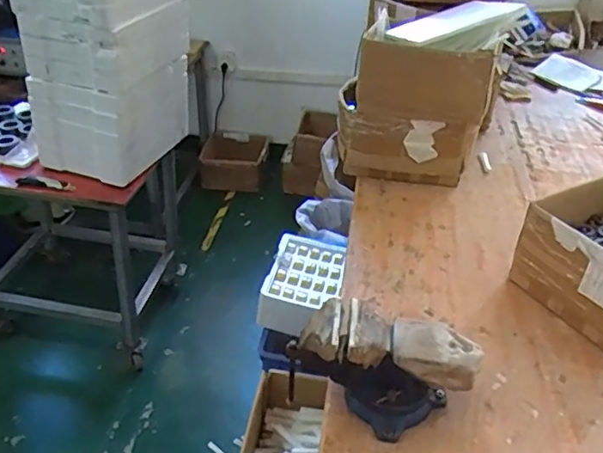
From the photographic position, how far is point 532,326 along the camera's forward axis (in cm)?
108.6

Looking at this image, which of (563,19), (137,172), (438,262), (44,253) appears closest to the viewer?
(438,262)

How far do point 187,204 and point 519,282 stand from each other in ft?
5.42

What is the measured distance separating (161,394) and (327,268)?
684mm

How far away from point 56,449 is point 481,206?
4.440ft

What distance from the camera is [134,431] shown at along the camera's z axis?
65.24 inches

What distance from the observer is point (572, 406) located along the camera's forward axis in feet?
3.06

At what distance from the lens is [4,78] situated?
75.96 inches

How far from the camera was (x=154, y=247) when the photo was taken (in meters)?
2.04

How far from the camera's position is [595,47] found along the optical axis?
7.963ft

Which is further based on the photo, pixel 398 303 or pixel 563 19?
pixel 563 19

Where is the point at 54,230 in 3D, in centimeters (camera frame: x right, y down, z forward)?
(-86.2, 1.5, 196.9)

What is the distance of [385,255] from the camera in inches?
48.75

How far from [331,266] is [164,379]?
0.70 metres

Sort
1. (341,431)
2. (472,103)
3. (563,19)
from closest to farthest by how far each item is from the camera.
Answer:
1. (341,431)
2. (472,103)
3. (563,19)

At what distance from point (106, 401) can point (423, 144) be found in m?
1.21

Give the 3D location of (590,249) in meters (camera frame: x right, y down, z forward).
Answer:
(0.504, 0.040, 1.001)

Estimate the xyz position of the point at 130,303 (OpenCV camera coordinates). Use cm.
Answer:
(-51.7, 23.3, 170.6)

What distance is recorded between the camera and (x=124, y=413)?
5.546ft

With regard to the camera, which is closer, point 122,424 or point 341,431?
point 341,431

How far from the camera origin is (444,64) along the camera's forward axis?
1316 millimetres

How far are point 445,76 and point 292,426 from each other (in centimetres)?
86.1

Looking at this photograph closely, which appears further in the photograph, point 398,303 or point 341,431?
point 398,303
